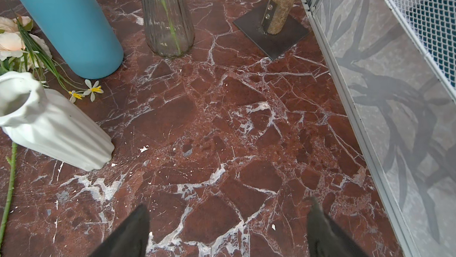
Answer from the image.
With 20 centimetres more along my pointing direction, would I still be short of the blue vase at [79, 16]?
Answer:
yes
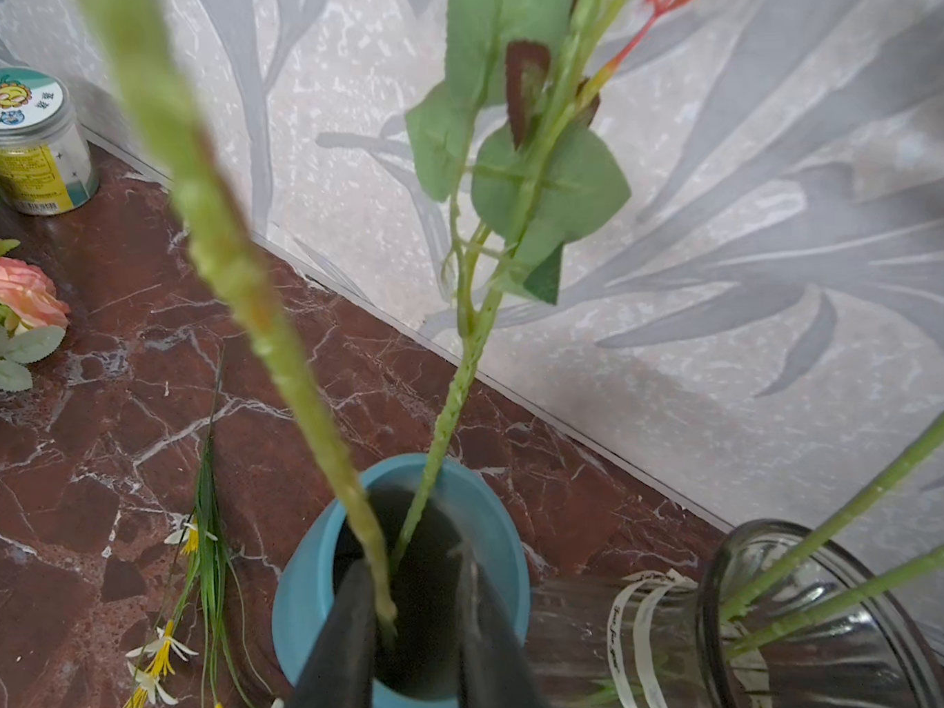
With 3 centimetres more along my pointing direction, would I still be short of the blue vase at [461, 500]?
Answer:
yes
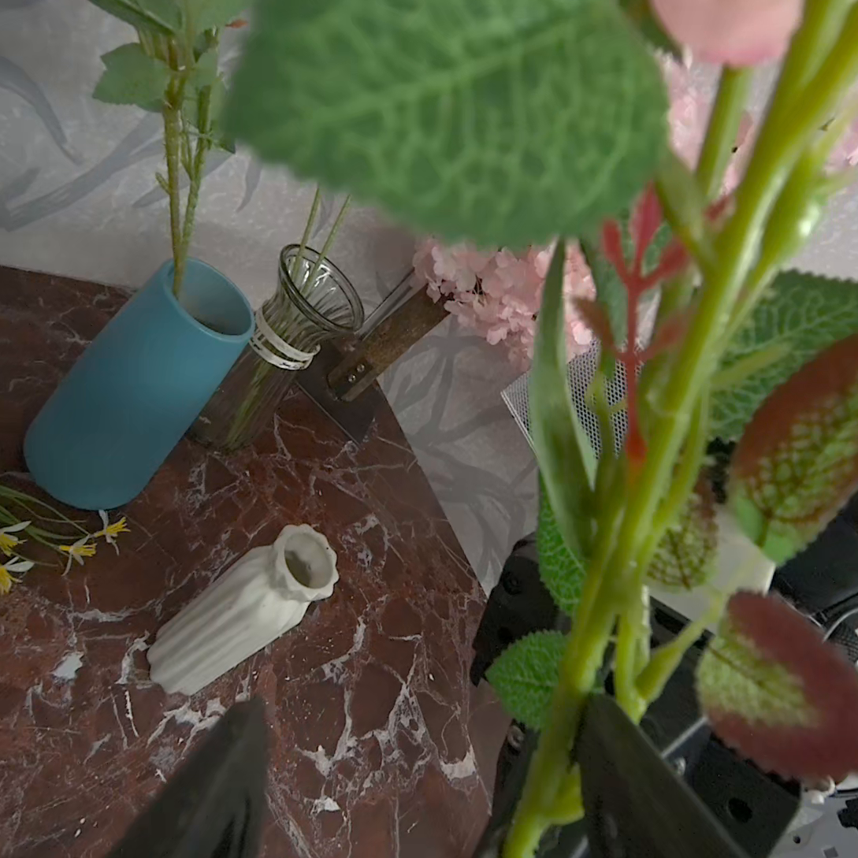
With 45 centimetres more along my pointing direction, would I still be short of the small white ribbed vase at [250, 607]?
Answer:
no
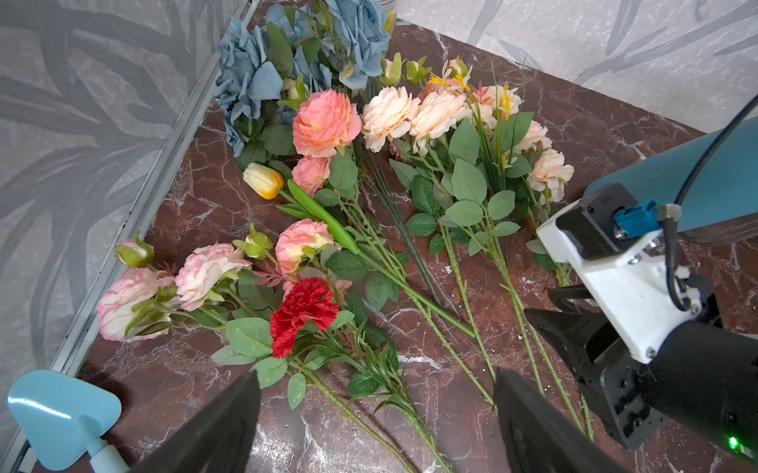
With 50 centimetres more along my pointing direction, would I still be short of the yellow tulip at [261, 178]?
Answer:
no
